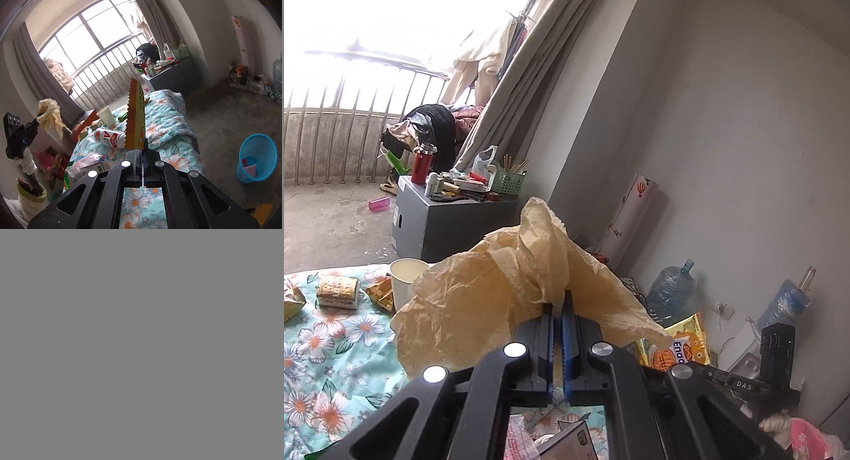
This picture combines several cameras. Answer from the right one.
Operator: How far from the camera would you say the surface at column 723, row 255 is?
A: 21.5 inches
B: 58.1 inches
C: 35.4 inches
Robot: B
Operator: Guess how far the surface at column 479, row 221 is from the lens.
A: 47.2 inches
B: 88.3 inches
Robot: A
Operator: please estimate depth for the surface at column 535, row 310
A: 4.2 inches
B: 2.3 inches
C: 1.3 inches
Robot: A
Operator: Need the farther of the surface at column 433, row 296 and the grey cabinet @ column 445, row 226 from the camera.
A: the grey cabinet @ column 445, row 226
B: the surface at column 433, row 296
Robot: A
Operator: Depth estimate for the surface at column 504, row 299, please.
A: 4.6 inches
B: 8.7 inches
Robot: A
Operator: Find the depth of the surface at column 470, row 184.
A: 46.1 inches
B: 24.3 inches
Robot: A
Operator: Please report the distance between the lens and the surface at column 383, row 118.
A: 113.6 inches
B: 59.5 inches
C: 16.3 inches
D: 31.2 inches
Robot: B
